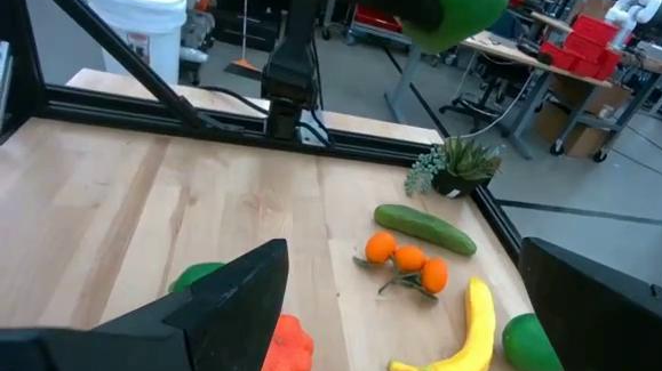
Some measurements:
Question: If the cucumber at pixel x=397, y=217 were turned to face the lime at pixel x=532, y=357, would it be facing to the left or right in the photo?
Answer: Right

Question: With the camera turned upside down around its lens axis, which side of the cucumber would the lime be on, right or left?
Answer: Left

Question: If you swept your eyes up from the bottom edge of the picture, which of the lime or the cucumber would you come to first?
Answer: The lime

